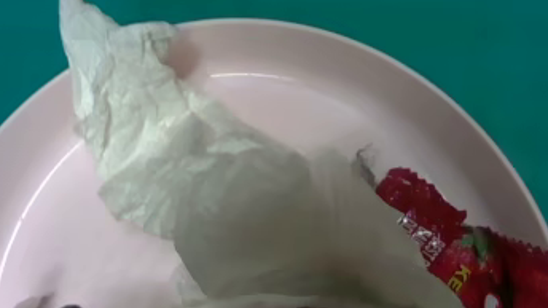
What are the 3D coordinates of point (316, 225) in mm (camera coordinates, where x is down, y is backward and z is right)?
(20, -144, 12)

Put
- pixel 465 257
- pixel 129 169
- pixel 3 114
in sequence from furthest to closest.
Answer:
pixel 3 114, pixel 129 169, pixel 465 257

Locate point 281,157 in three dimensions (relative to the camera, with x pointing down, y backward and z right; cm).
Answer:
(0.1, -15.2, 0.2)

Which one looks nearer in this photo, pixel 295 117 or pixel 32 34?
pixel 295 117

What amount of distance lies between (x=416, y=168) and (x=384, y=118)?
1.7 cm

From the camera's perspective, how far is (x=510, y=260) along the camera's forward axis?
0.440 ft

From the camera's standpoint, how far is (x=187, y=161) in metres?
0.157

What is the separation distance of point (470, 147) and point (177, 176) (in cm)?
8.5

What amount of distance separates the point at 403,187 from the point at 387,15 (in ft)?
0.200

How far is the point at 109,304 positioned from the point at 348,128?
0.093 metres

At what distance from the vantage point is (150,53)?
154 mm

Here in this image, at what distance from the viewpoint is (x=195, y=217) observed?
0.151 metres

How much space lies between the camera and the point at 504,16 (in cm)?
17.0

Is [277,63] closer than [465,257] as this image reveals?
No

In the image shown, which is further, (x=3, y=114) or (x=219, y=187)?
(x=3, y=114)

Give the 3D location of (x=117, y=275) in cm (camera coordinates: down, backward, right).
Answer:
(3.9, -16.3, -5.0)

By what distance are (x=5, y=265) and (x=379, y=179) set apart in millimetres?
122

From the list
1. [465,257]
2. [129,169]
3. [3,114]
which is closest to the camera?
[465,257]

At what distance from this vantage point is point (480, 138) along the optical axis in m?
0.141

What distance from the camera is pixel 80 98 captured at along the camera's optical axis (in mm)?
156

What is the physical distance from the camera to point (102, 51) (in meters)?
0.150

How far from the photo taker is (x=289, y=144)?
161mm

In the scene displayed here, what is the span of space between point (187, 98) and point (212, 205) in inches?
1.42
